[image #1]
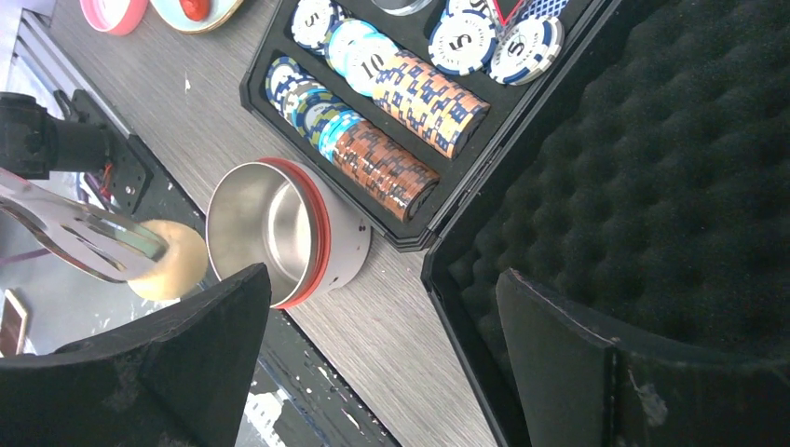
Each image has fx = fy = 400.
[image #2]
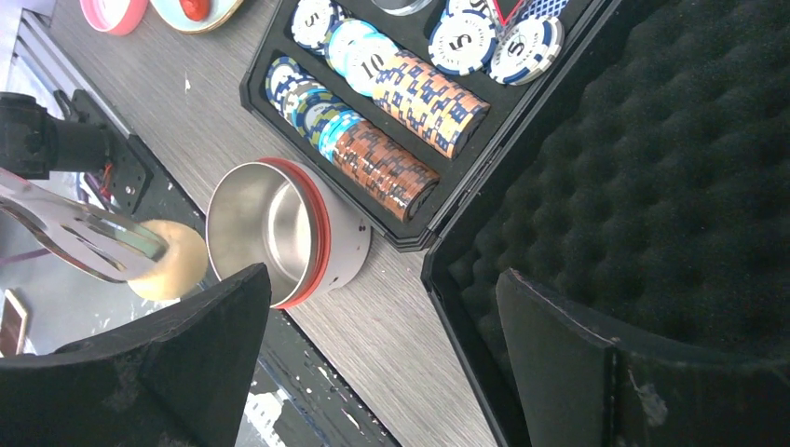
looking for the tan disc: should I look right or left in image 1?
left
